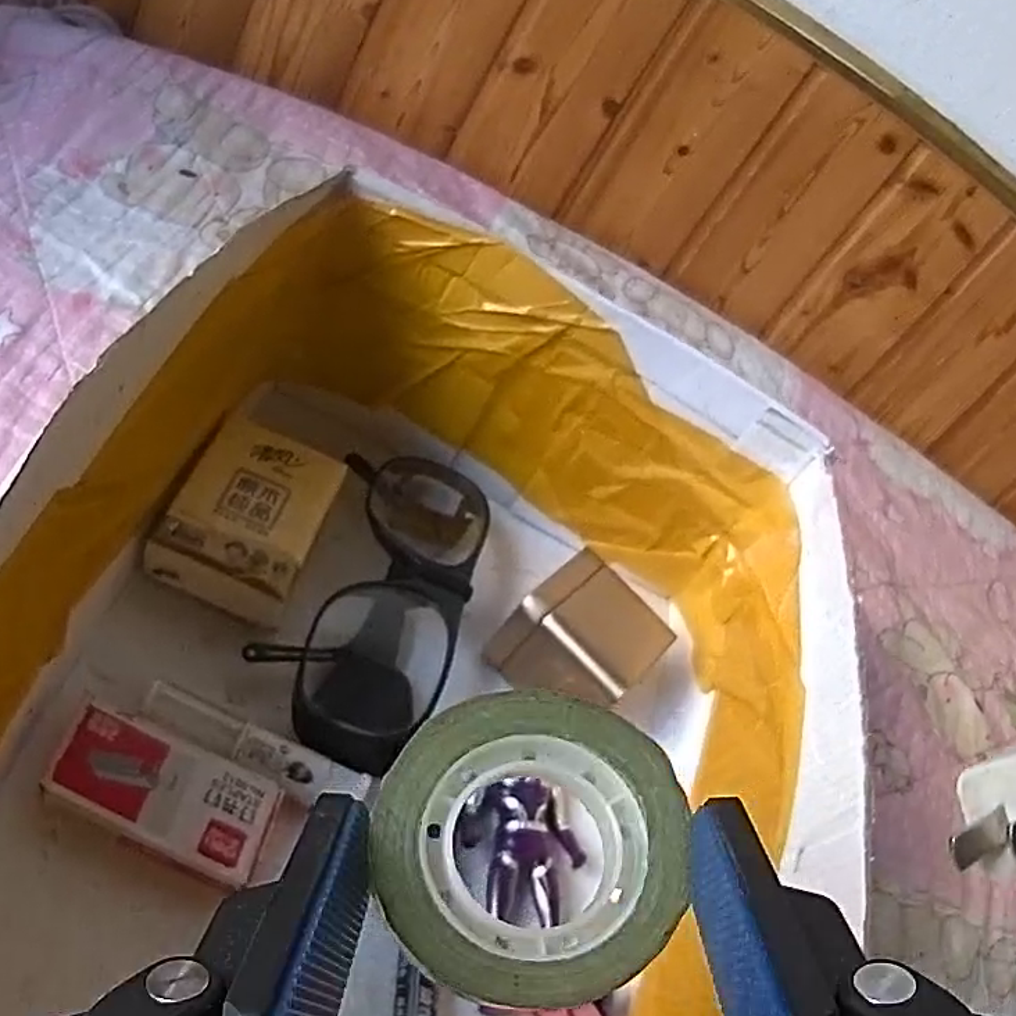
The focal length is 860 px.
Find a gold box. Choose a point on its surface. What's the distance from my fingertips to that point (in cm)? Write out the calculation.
Where the fingertips would meet: at (522, 819), depth ≈ 13.1 cm
Gold box: at (579, 629), depth ≈ 31.1 cm
Forward = object depth - fingertip depth = 31.1 - 13.1 = 18.0 cm
Right of the fingertips ≈ 2.0 cm
Down from the fingertips ≈ -2.3 cm
Total distance = √(forward² + right² + down²) = √(18.0² + 2.0² + (-2.3)²) = 18.3 cm
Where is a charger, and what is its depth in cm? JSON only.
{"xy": [1009, 802], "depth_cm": 11.7}
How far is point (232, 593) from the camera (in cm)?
28.7
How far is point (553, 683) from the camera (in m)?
0.32
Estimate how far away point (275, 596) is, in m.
0.29
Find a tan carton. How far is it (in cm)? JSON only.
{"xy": [246, 511], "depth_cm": 29.5}
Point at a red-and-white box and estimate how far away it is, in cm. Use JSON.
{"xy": [163, 796], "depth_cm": 23.7}
